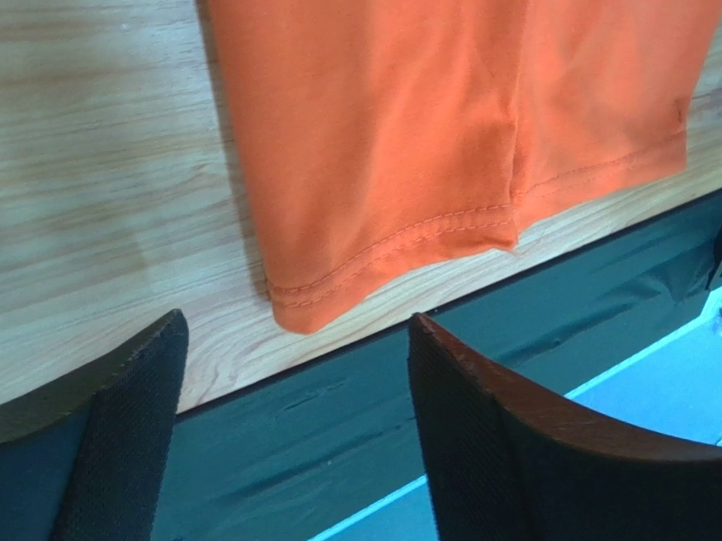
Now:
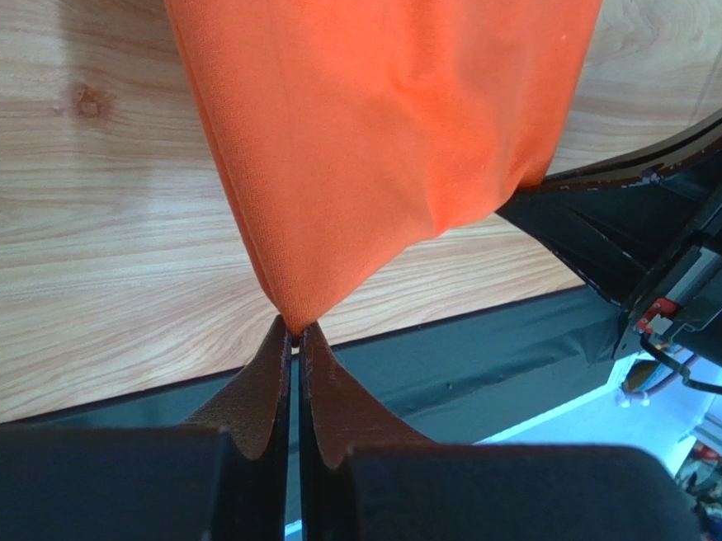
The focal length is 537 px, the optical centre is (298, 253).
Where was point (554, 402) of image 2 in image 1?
[631, 350]
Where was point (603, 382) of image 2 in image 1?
[696, 315]
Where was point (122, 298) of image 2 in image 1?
out of view
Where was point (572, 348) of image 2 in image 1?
[651, 289]
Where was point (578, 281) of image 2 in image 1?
[656, 206]
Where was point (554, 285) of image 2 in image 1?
[622, 222]
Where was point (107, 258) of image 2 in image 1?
out of view
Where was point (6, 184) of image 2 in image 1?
out of view
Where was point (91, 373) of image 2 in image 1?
out of view
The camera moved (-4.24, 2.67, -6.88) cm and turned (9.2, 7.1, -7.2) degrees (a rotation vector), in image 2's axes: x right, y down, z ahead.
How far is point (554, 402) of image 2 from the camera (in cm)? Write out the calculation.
In image 1: (631, 350)
Lens distortion: small
Corrected for the turn = (631, 350) rotated by (-9.2, -7.1, 7.2) degrees = (539, 470)
Disparity in y = 470 - 402 = 68 px
Pixels from centre = 470 - 253 = 217 px
Depth = (focal length * move down - pixels from centre * move ahead) / disparity = (537 * 2.67 - 217 * (-6.88)) / 68 = (1433.79 - (-1492.96)) / 68 = 2926.75 / 68 = 43.0 cm
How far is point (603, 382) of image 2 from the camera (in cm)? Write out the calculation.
In image 1: (696, 315)
Lens distortion: small
Corrected for the turn = (696, 315) rotated by (-9.2, -7.1, 7.2) degrees = (598, 440)
Disparity in y = 440 - 382 = 58 px
Pixels from centre = 440 - 253 = 187 px
Depth = (focal length * move down - pixels from centre * move ahead) / disparity = (537 * 2.67 - 187 * (-6.88)) / 58 = (1433.79 - (-1286.56)) / 58 = 2720.35 / 58 = 46.9 cm
